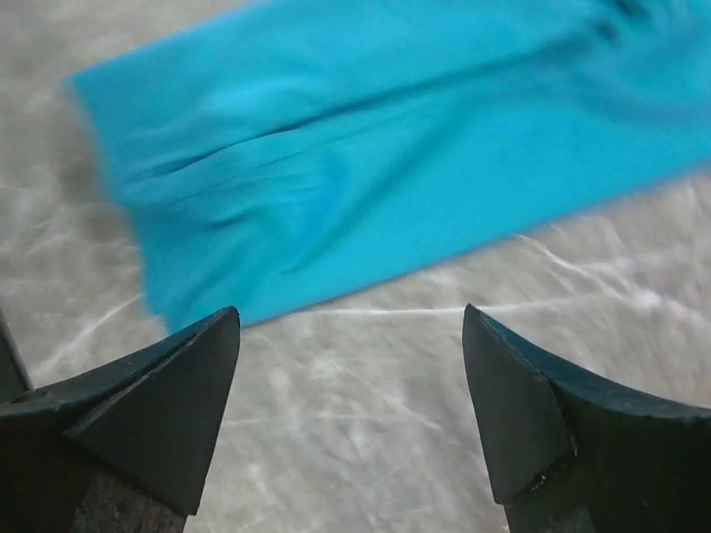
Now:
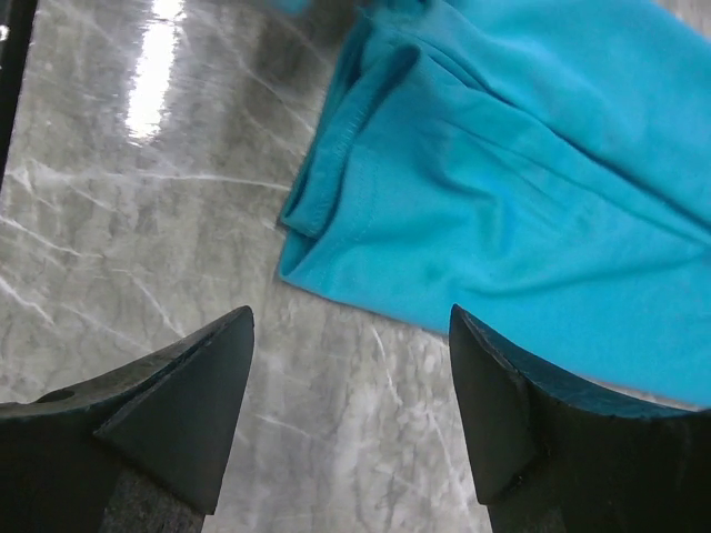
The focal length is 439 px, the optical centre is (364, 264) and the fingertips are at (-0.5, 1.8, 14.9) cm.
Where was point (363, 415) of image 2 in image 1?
[285, 389]
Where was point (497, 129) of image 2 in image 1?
[215, 174]
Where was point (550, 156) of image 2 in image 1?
[274, 151]
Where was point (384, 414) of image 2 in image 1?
[298, 380]
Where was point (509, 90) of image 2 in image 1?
[205, 146]
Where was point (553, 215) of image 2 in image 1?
[309, 182]
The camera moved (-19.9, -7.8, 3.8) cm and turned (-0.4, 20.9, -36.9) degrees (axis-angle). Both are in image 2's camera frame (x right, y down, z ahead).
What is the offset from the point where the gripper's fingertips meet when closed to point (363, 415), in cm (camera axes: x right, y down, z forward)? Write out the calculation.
In image 1: (285, 389)
Lens distortion: small
Corrected for the turn = (285, 389) rotated by (0.4, -20.9, 36.9) degrees = (37, 266)
Shift in x = 37 - 363 = -326 px
Pixels from centre = 37 - 364 = -327 px
Depth = (focal length × move right - pixels from centre × move ahead) / shift = (439 × (-19.9) - (-327) × 3.8) / (-326) = (-8736.1 - (-1242.6)) / (-326) = -7493.5 / (-326) = 23.0 cm
Right of the camera = (x - centre x) × depth / focal length = (363 - 364) × 23.0 / 439 = -0.1 cm
Down from the camera = (y - centre y) × depth / focal length = (415 - 264) × 23.0 / 439 = 7.9 cm
From the fingertips = (right, down, depth) - fingertips = (-0.1, 7.9, 23.0) - (-0.5, 1.8, 14.9) = (0.4, 6.1, 8.1) cm
If I closed now, would that point be between the fingertips? no
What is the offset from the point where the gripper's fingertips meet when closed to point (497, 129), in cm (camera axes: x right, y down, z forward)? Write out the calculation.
In image 1: (215, 174)
Lens distortion: small
Corrected for the turn = (215, 174) rotated by (0.4, -20.9, 36.9) degrees = (125, 14)
Shift in x = 125 - 497 = -372 px
Pixels from centre = 125 - 364 = -239 px
Depth = (focal length × move right - pixels from centre × move ahead) / shift = (439 × (-19.9) - (-239) × 3.8) / (-372) = (-8736.1 - (-908.2)) / (-372) = -7827.9 / (-372) = 21.0 cm
Right of the camera = (x - centre x) × depth / focal length = (497 - 364) × 21.0 / 439 = 6.4 cm
Down from the camera = (y - centre y) × depth / focal length = (129 - 264) × 21.0 / 439 = -6.5 cm
From the fingertips = (right, down, depth) - fingertips = (6.4, -6.5, 21.0) - (-0.5, 1.8, 14.9) = (6.9, -8.3, 6.1) cm
If I closed now, would that point be between the fingertips? no
